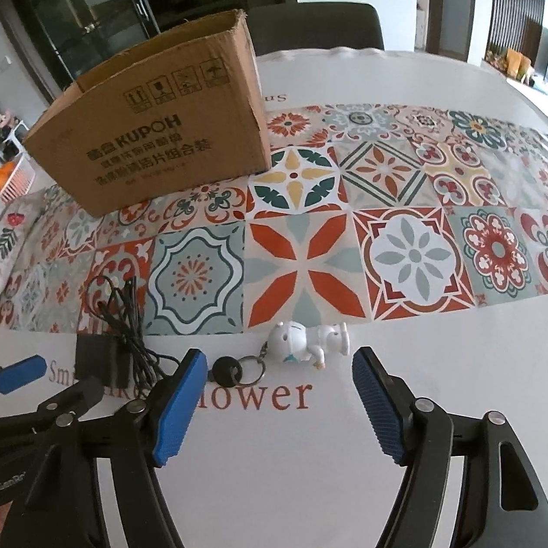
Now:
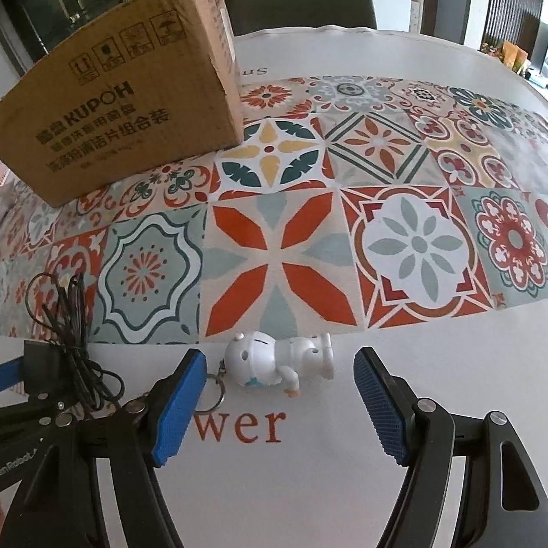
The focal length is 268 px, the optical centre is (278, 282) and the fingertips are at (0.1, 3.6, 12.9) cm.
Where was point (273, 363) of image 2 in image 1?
[305, 344]
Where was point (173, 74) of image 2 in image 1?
[217, 111]
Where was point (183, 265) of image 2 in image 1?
[227, 272]
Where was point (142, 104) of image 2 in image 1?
[188, 134]
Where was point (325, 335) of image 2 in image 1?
[342, 323]
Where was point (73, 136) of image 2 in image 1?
[122, 156]
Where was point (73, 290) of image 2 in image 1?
[128, 291]
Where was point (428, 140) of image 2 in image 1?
[426, 166]
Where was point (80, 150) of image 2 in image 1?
[127, 168]
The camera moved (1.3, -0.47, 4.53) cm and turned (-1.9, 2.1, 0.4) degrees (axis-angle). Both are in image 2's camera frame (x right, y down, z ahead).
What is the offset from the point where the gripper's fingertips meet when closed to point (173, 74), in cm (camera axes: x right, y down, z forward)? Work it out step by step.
In image 1: (217, 111)
Lens distortion: too large to triangulate
Depth by eye ≈ 12.7 cm
Right of the camera ≈ -7.0 cm
Down from the camera ≈ -13.9 cm
Offset = (right, down, depth) - fingertips = (-7.0, -13.9, 12.7) - (0.1, 3.6, 12.9) = (-7.1, -17.5, -0.2) cm
Would the fingertips close on that exact spot? no
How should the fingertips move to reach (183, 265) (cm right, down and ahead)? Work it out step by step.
In image 1: (227, 272)
Lens distortion: too large to triangulate
Depth by eye ≈ 16.5 cm
Right of the camera ≈ -6.1 cm
Down from the camera ≈ -1.1 cm
Offset = (right, down, depth) - fingertips = (-6.1, -1.1, 16.5) - (0.1, 3.6, 12.9) = (-6.2, -4.7, 3.6) cm
Would the fingertips close on that exact spot? no
